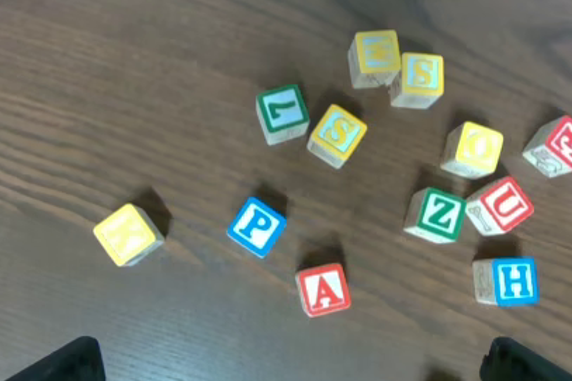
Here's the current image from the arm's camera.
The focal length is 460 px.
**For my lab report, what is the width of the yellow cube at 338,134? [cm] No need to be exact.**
approx. 3 cm

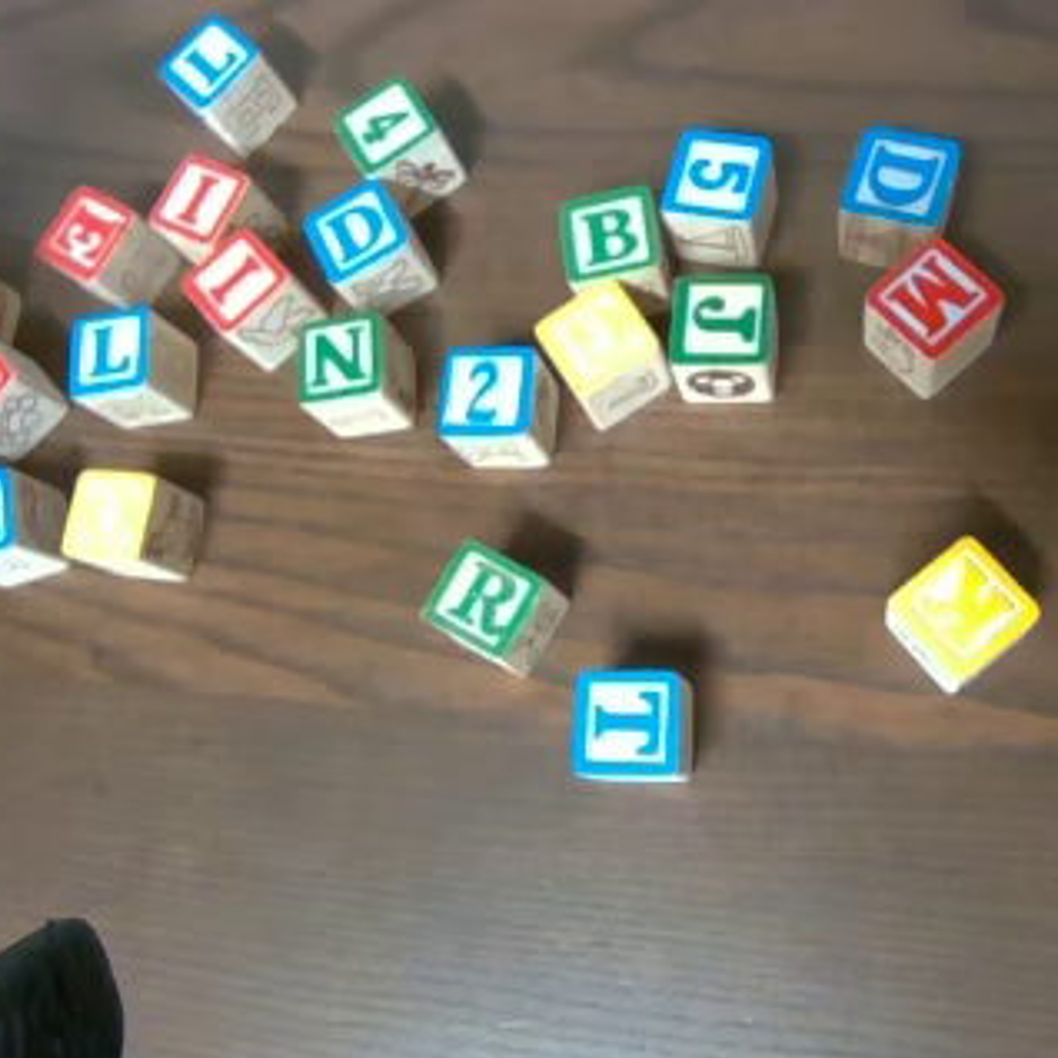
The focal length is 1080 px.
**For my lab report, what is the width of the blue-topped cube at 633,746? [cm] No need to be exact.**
approx. 3 cm

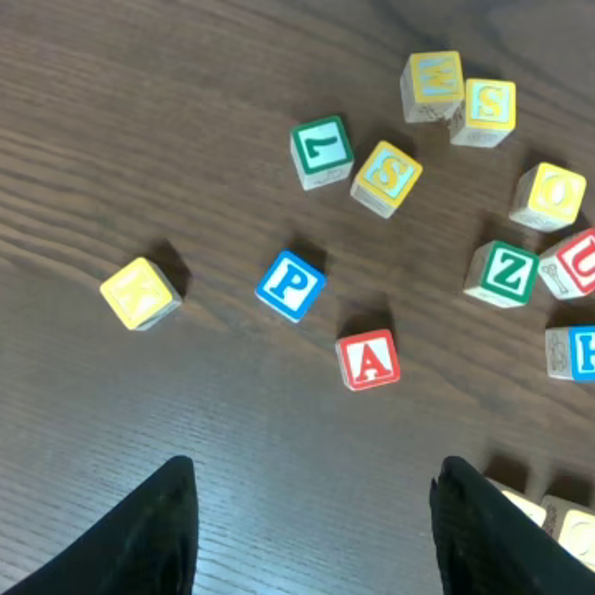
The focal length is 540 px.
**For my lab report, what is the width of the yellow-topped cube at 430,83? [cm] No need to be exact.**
approx. 4 cm

